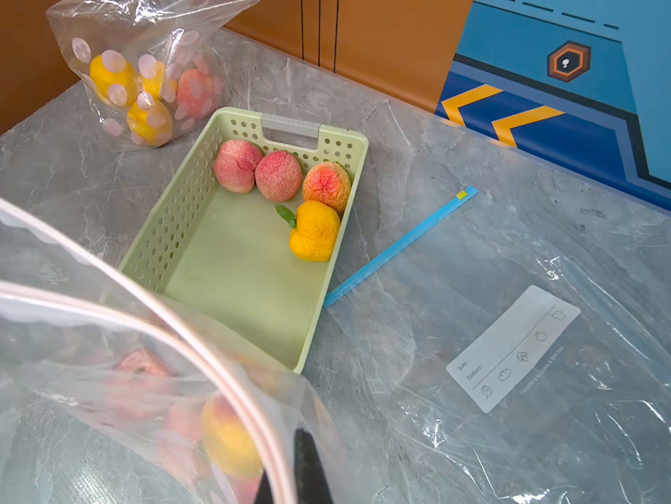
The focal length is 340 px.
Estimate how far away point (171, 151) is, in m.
0.545
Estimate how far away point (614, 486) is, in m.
0.310
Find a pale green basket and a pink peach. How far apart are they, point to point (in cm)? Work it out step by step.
Pale green basket: pixel (208, 254), depth ≈ 44.7 cm
Pink peach: pixel (279, 169), depth ≈ 43.4 cm
Difference in the image plane ≈ 13.7 cm
Depth difference = 44.7 − 43.4 = 1.3 cm
Straight-line distance = √(difference in the image plane² + depth difference²) = √(13.7² + 1.3²) = 13.8 cm
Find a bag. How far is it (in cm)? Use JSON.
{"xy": [134, 22], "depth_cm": 40.3}
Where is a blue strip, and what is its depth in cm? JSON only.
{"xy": [457, 203], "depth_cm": 46.1}
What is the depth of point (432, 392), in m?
0.355
